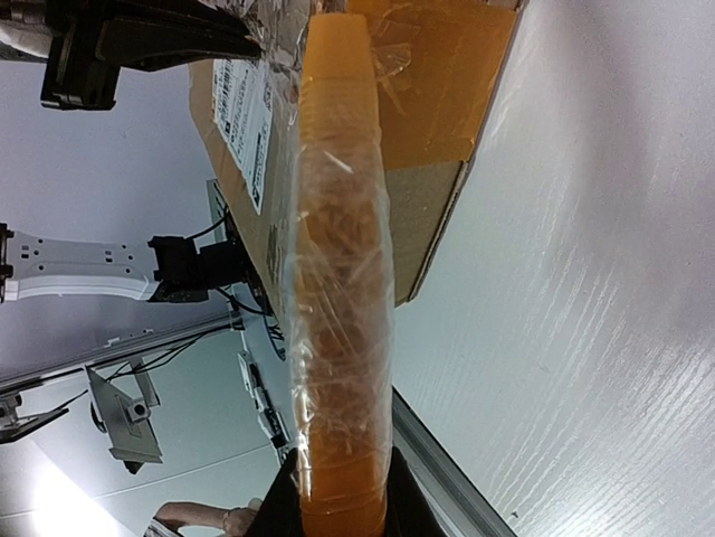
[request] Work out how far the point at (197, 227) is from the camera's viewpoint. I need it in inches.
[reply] about 26.8 in
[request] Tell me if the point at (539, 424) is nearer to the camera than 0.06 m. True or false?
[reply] false
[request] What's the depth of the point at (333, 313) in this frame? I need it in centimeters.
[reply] about 6.1 cm
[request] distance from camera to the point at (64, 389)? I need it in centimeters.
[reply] about 71.5 cm
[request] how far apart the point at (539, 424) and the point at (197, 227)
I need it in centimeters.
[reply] about 66.7 cm
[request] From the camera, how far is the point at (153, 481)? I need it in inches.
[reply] about 54.7 in
